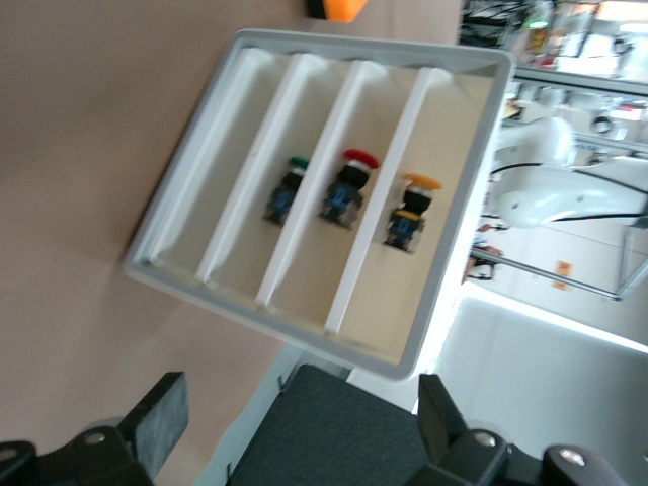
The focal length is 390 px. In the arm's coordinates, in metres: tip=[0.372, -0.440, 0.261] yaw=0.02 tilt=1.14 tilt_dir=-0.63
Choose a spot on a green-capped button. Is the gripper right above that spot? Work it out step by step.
Green-capped button: at (287, 187)
Spot straight below the gripper: left of the image
Gap right in the image ≈ 0.236 m
Gap up in the image ≈ -0.065 m
Image right, in the arm's axes = (cos(yaw), sin(yaw)) = (cos(0.02), sin(0.02)) = (1.000, 0.020)
Image up, in the arm's axes = (-sin(yaw), cos(yaw)) = (-0.020, 1.000)
Move = gap right × image right + gap up × image up = 0.236 × (1.000, 0.020) + (-0.065) × (-0.020, 1.000) = (0.237, -0.060) m
Target = tip + move = (0.372, -0.440) + (0.237, -0.060) = (0.609, -0.500) m
Length of the move = √(0.237² + (-0.060)²) = 0.244 m
Lined up (within 0.02 m)? 0.244 ≥ 0.02, so no
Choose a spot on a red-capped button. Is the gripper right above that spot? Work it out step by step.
Red-capped button: at (347, 187)
Spot straight below the gripper: left of the image
Gap right in the image ≈ 0.239 m
Gap up in the image ≈ -0.047 m
Image right, in the arm's axes = (cos(yaw), sin(yaw)) = (cos(0.02), sin(0.02)) = (1.000, 0.020)
Image up, in the arm's axes = (-sin(yaw), cos(yaw)) = (-0.020, 1.000)
Move = gap right × image right + gap up × image up = 0.239 × (1.000, 0.020) + (-0.047) × (-0.020, 1.000) = (0.240, -0.042) m
Target = tip + move = (0.372, -0.440) + (0.240, -0.042) = (0.612, -0.482) m
Length of the move = √(0.240² + (-0.042)²) = 0.244 m
Lined up (within 0.02 m)? 0.244 ≥ 0.02, so no
